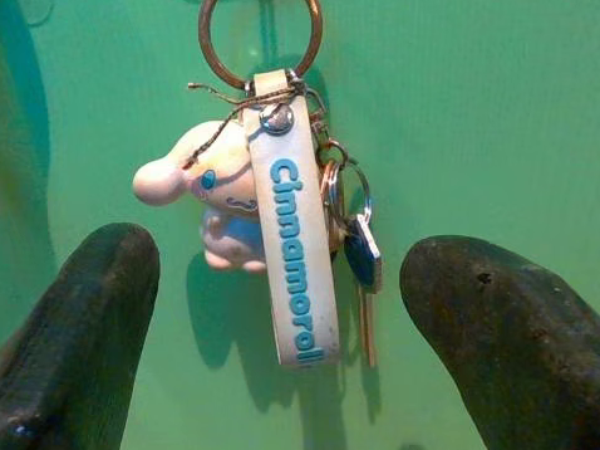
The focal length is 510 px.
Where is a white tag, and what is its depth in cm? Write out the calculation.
Pixel: (283, 157)
Endpoints: (277, 130), (313, 362)
Apparent span = √((313 − 277)² + (362 − 130)²) = 235 px
Actual span ≈ 4.9 cm
Distance from the camera = focal length × actual span ÷ apparent span = 510 × 4.9 ÷ 235 = 10.6 cm
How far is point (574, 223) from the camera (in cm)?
11.4
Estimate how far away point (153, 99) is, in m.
0.133
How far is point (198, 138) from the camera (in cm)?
11.0
